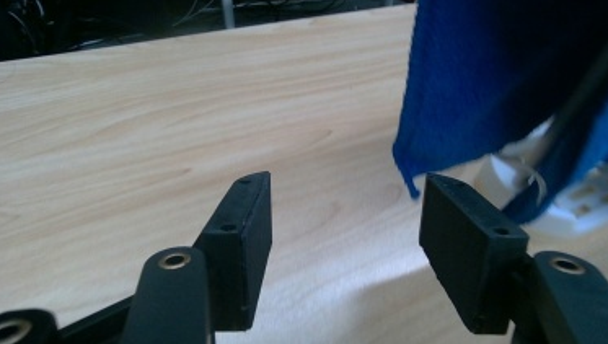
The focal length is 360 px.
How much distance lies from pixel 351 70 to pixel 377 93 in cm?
3.9

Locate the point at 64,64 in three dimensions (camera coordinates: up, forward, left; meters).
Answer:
(0.091, 0.305, 0.203)

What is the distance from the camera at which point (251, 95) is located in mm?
281

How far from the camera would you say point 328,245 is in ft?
0.620

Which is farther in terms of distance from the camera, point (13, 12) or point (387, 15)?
point (13, 12)

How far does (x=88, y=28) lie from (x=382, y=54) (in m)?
1.748

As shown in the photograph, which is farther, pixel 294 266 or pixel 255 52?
pixel 255 52

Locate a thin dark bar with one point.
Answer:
(595, 75)

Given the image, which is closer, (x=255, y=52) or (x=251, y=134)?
(x=251, y=134)

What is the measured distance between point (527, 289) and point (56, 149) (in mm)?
268

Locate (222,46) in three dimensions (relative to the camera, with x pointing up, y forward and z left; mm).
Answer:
(116, 333, 75)

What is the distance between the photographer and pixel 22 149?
0.234m

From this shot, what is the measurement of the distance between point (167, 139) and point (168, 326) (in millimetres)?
209

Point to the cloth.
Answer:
(488, 75)

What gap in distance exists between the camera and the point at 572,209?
0.183 metres

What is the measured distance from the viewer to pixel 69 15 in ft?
5.057

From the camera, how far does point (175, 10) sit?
5.591 ft

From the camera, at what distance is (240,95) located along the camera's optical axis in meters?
0.281

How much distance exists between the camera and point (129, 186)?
8.43 inches
